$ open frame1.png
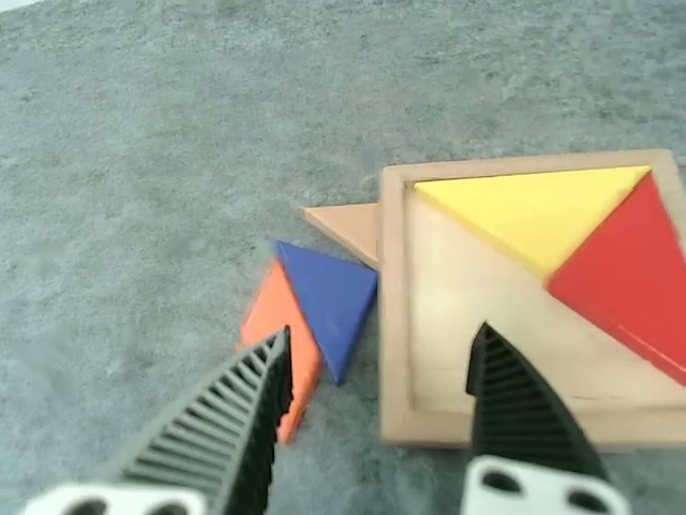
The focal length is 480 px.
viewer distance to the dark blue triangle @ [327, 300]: 7.6 inches
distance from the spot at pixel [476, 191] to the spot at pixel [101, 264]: 6.8 inches
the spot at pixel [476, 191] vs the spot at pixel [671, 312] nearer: the spot at pixel [671, 312]
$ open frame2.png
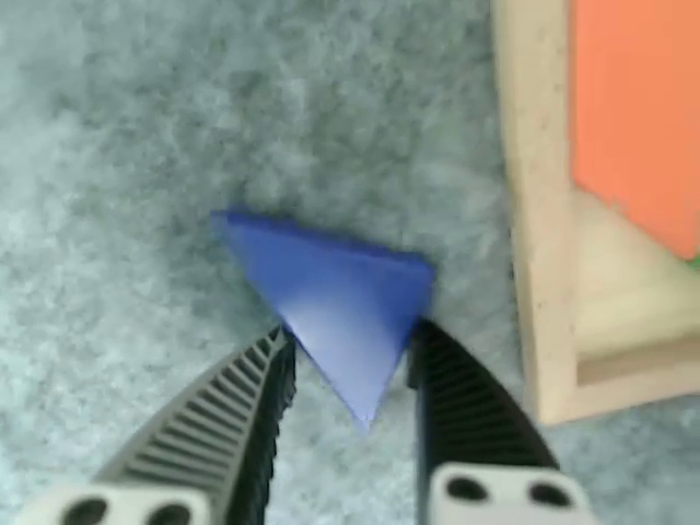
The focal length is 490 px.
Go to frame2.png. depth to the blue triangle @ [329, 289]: 4.0 inches
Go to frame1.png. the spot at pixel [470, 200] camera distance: 8.0 inches
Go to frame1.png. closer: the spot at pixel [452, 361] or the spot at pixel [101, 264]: the spot at pixel [452, 361]
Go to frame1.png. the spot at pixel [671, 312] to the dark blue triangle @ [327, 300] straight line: 4.8 inches
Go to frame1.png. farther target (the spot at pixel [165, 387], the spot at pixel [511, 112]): the spot at pixel [511, 112]
